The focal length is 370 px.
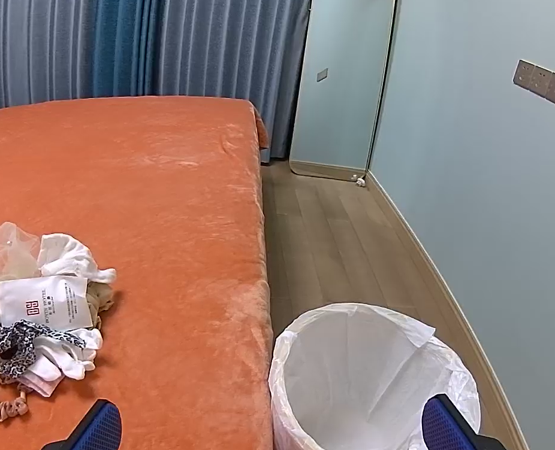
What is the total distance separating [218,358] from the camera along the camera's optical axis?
0.409 meters

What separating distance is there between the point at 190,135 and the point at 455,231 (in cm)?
102.2

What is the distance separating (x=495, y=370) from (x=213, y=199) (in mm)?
998

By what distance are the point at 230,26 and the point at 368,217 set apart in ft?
4.276

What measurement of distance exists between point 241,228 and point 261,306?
19.3 centimetres

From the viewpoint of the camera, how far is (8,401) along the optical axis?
299mm

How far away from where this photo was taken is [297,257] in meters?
1.485

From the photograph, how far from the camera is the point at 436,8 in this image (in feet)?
4.896

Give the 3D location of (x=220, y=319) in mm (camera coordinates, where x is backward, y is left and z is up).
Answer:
(-466, 73, -121)

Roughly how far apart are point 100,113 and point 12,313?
115.7 centimetres

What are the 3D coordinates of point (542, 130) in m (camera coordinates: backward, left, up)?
(-0.895, -0.787, 0.332)

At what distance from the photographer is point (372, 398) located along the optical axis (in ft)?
1.711

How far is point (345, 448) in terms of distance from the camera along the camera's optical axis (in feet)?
1.581

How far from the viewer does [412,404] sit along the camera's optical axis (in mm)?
462

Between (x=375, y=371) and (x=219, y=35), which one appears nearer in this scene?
(x=375, y=371)

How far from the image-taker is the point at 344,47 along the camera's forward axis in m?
2.005

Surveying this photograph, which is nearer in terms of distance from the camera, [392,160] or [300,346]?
[300,346]

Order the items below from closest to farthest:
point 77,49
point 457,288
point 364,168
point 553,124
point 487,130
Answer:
1. point 553,124
2. point 487,130
3. point 457,288
4. point 77,49
5. point 364,168

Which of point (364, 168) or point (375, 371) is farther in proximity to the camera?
point (364, 168)

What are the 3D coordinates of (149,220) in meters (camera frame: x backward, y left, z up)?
(-0.651, 0.231, 0.014)

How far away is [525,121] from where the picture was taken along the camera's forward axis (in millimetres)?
971

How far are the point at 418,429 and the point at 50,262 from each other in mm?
531

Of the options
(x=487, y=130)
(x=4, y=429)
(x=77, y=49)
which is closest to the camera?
(x=4, y=429)
